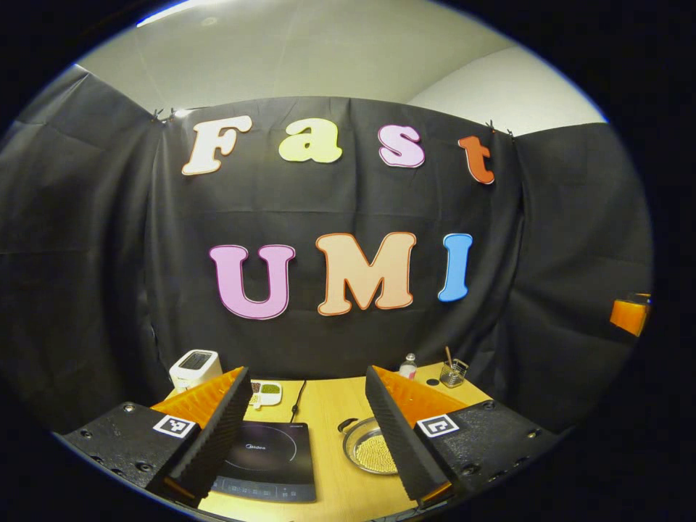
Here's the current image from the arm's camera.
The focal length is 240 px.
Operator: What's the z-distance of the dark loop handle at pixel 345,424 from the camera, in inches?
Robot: 18.1 inches.
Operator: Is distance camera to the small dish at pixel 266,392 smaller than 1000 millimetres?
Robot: yes
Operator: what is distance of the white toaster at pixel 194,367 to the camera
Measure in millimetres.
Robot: Around 530 millimetres.
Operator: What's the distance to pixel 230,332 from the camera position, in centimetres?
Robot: Approximately 72.3 centimetres.
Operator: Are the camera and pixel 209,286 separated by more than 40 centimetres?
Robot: yes
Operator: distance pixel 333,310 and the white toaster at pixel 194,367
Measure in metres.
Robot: Just about 0.521 metres.
